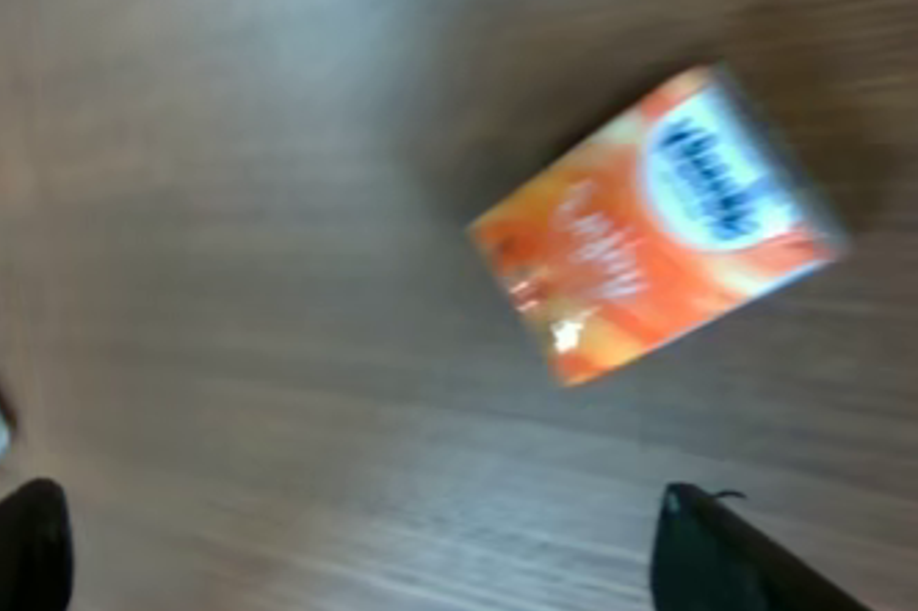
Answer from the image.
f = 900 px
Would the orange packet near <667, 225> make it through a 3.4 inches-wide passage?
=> Yep.
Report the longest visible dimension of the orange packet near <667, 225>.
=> 2.9 inches.
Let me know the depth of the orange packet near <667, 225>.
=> 8.3 inches.
